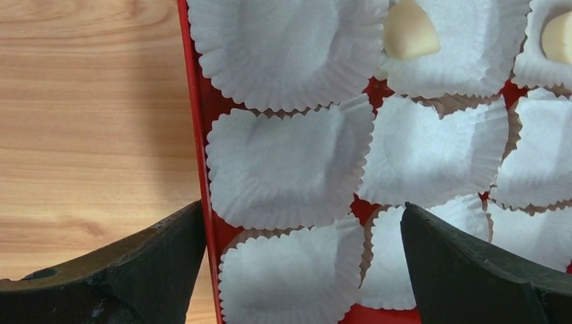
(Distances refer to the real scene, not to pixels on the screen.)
What is the direct line distance between point (280, 47) and point (330, 239)? Answer: 10.8 cm
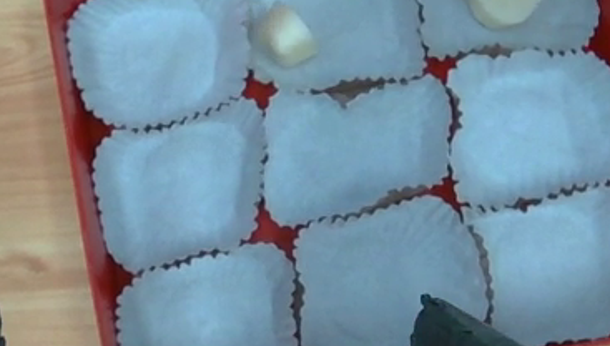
What is the direct line distance between point (160, 326) and point (399, 313)? Answer: 10.6 cm
